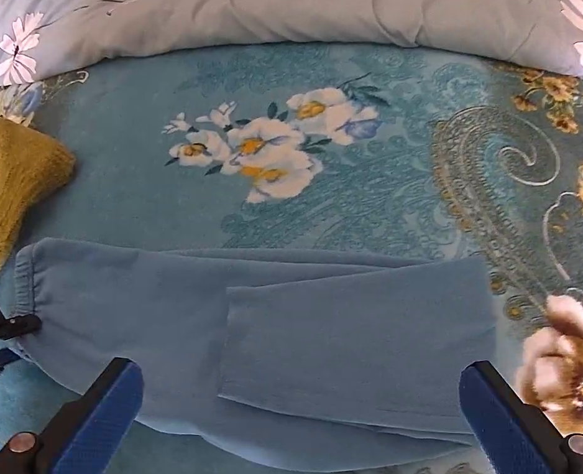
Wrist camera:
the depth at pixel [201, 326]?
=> approximately 30.4 cm
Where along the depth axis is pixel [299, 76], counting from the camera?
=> approximately 41.5 cm
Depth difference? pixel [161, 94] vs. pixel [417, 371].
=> approximately 18.5 cm
